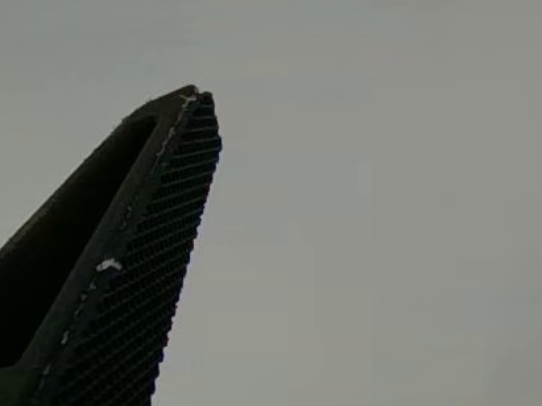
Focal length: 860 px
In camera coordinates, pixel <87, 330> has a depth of 8.8cm.
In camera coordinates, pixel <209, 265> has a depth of 32.1cm.
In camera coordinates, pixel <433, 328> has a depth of 27.8cm.
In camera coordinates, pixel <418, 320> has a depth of 28.3cm.
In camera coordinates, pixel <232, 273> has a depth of 31.6cm.
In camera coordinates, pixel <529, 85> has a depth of 34.9cm.
